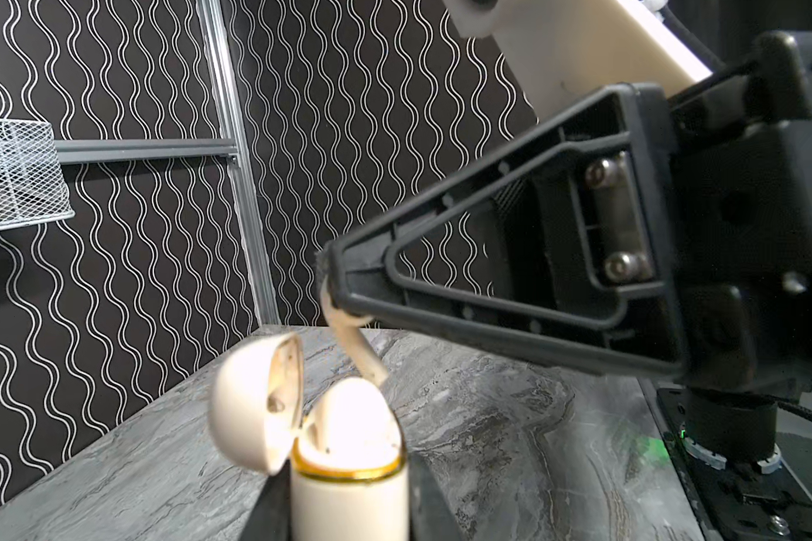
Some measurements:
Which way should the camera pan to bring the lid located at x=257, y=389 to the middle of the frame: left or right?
left
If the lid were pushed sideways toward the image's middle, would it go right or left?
right
